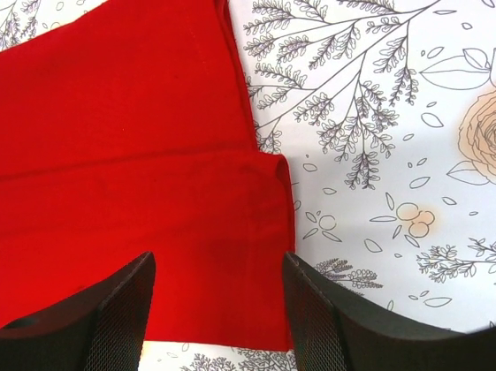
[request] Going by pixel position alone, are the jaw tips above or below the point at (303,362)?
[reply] Above.
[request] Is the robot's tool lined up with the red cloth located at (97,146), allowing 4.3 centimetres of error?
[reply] No.
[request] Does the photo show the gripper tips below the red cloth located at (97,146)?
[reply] Yes.
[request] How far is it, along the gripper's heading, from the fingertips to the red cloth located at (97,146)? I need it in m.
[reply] 0.086 metres.
